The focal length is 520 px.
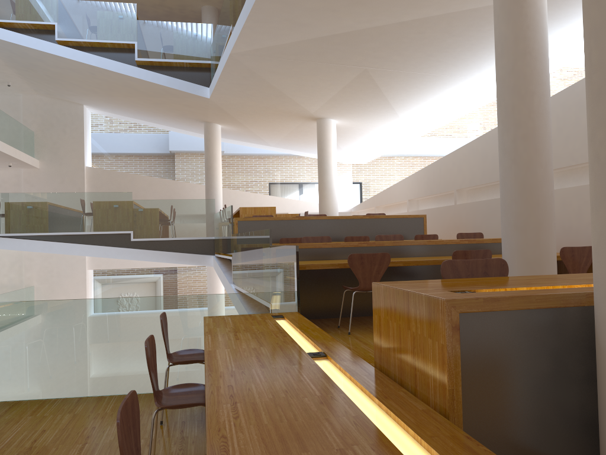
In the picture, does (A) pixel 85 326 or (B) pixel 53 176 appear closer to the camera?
(A) pixel 85 326

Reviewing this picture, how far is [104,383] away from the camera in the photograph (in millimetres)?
4148

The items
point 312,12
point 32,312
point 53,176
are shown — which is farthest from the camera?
point 53,176

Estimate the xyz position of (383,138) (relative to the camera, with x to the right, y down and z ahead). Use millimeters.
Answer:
(1961, -2162, 12740)

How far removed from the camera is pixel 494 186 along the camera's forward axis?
8469 mm

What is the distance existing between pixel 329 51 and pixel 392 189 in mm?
5591

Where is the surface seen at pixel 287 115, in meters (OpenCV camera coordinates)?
(-0.33, -2.44, 11.43)

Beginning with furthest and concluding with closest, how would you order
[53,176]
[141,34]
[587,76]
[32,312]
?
[53,176], [141,34], [32,312], [587,76]

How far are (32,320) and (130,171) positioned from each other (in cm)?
1134

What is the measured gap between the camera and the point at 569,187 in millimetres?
6438

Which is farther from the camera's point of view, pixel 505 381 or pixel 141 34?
pixel 141 34

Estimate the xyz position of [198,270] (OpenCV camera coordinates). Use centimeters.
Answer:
(-301, 124, 1514)

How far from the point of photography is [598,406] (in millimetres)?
1835

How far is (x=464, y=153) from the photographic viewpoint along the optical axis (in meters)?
8.98

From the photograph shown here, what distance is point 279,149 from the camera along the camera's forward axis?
51.5ft

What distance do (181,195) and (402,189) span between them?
6458 millimetres

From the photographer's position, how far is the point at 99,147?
14.7 metres

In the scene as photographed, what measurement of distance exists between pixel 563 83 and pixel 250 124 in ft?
25.1

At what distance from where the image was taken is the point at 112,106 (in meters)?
13.8

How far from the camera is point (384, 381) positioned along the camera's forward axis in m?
2.15

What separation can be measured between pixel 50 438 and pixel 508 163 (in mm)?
3951

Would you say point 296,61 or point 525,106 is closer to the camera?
point 525,106

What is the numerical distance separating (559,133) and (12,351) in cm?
640
